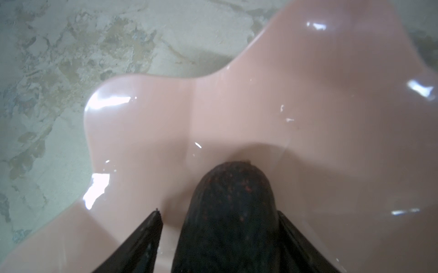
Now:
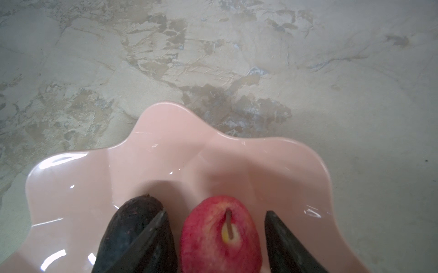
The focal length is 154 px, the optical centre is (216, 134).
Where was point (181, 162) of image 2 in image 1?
[276, 113]
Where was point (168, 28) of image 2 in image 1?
out of view
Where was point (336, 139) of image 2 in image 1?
out of view
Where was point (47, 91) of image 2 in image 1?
[76, 21]
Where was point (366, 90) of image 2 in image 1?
out of view
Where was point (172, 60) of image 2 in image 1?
out of view
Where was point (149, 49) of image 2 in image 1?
out of view
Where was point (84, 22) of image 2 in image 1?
out of view
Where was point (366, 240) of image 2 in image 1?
out of view
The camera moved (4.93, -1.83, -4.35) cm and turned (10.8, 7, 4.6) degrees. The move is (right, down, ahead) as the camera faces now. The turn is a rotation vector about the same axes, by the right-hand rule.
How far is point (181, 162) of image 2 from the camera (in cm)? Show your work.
Match in image 1: (276, 113)
Lens distortion: small
Corrected for the turn = (276, 113) rotated by (-10.8, -7, -4.6) degrees = (254, 139)
Shift in x = 254 - 181 = 73 px
Pixels from centre = 254 - 216 = 38 px
Depth = (focal length * move right - pixels from centre * move ahead) / shift = (154 * 4.93 - 38 * (-4.35)) / 73 = (759.22 - (-165.3)) / 73 = 924.52 / 73 = 12.7 cm
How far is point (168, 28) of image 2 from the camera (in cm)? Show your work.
Match in image 1: out of view, so can't triangulate
Depth by eye ≈ 23.1 cm
